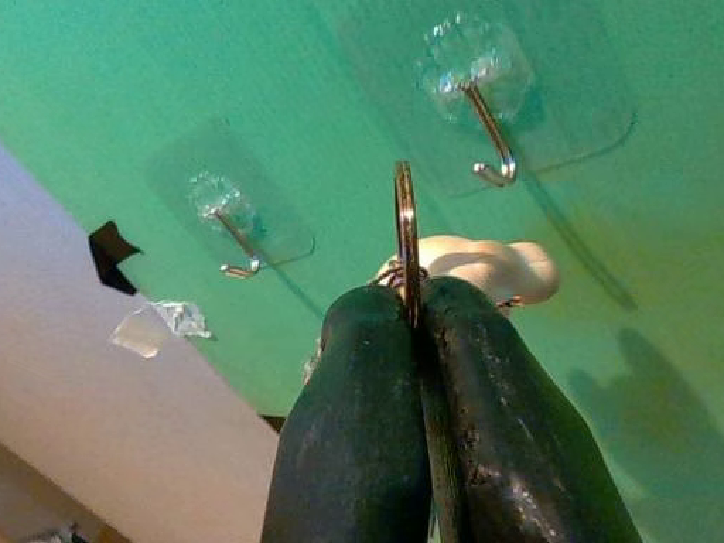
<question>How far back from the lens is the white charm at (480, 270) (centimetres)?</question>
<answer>About 13.2 centimetres from the camera.</answer>
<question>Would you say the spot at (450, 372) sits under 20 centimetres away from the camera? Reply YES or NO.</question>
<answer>YES</answer>
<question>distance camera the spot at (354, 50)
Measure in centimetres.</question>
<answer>13.3 centimetres.</answer>
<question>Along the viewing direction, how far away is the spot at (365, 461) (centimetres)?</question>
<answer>The camera is 5.9 centimetres from the spot at (365, 461).</answer>
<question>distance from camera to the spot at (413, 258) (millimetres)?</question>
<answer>It's roughly 100 millimetres from the lens.</answer>
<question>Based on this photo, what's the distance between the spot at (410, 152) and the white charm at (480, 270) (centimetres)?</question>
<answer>Approximately 3.7 centimetres.</answer>
